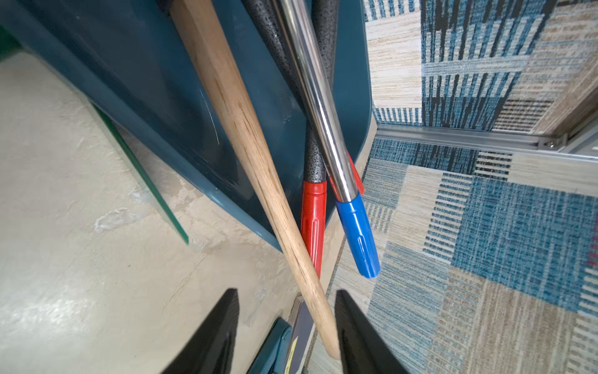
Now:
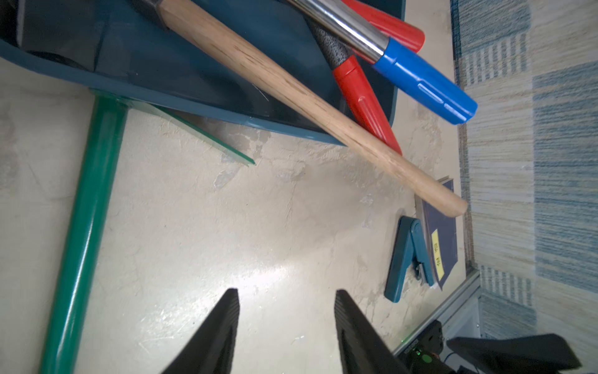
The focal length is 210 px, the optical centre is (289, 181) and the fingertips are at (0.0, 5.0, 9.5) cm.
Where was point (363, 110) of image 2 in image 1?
[311, 229]
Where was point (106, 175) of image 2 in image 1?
out of view
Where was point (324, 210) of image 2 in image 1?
[217, 296]
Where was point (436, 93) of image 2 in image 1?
[365, 251]
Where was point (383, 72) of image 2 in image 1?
[341, 212]
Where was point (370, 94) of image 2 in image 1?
[322, 221]
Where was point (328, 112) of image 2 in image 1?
[288, 221]
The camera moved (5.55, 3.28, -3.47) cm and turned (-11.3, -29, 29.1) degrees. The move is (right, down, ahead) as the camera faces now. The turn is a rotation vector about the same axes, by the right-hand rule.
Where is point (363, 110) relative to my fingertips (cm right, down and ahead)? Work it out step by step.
Match in image 1: (311, 229)
Lens distortion: small
Without the rotation = (311, 229) rotated by (11.3, 29, -29.1) degrees = (445, 143)
Parallax in x = 445 − 363 = 82 px
Pixels from centre = 445 − 289 = 156 px
Depth = (focal length × move right − pixels from centre × move ahead) / parallax = (210 × 5.55 − 156 × (-3.47)) / 82 = (1165.5 − (-541.32)) / 82 = 1706.82 / 82 = 20.8 cm
Right of the camera ≈ 7.4 cm
Down from the camera ≈ -6.7 cm
Offset = (right, down, depth) − fingertips = (7.4, -6.7, 20.8) − (0.0, 5.0, 9.5) = (7.4, -11.7, 11.3) cm
Between the fingers? no
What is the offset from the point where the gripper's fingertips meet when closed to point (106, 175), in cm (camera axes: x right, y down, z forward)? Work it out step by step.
Match in image 1: out of view, so can't triangulate
Depth by eye ≈ 17.4 cm
Right of the camera = (x − centre x) × depth / focal length = (106 − 289) × 17.4 / 210 = -15.2 cm
Down from the camera = (y − centre y) × depth / focal length = (175 − 181) × 17.4 / 210 = -0.5 cm
Offset = (right, down, depth) − fingertips = (-15.2, -0.5, 17.4) − (0.0, 5.0, 9.5) = (-15.2, -5.5, 7.9) cm
Between the fingers? no
